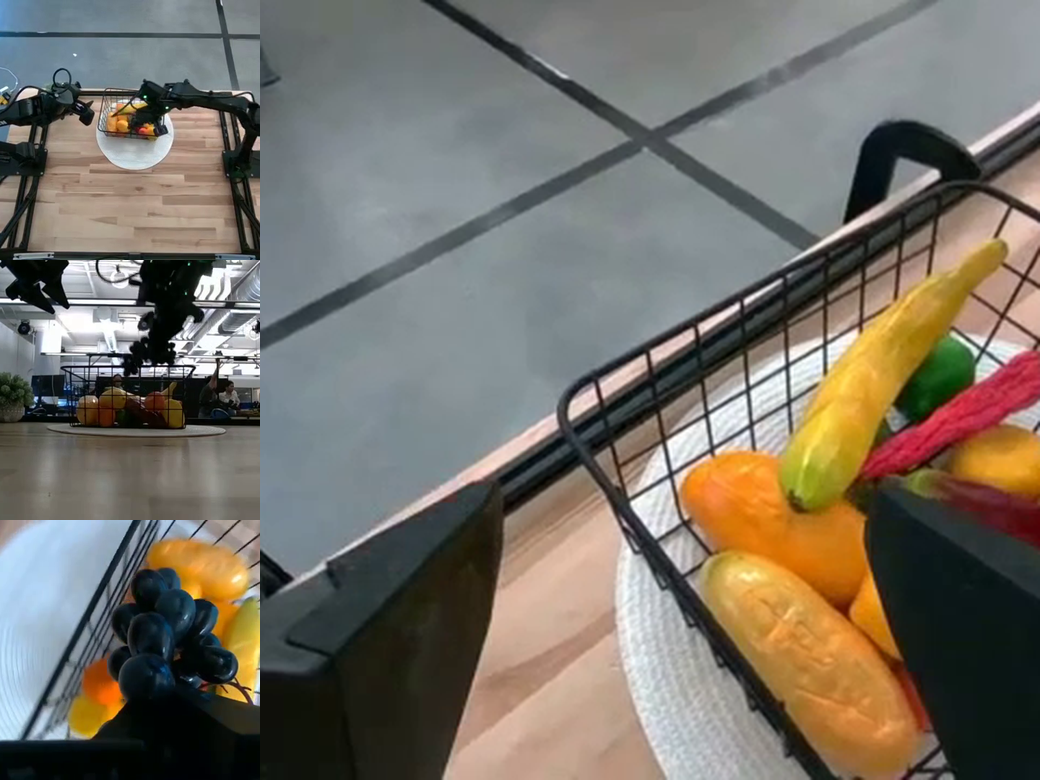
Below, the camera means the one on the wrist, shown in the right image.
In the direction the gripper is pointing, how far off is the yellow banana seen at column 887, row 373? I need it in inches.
The fingertips would draw even with the yellow banana seen at column 887, row 373 after a forward move of 10.4 in.

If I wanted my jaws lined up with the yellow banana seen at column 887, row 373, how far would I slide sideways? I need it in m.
Centering the tool tip on the yellow banana seen at column 887, row 373 calls for a sideways translation of 0.125 m right.

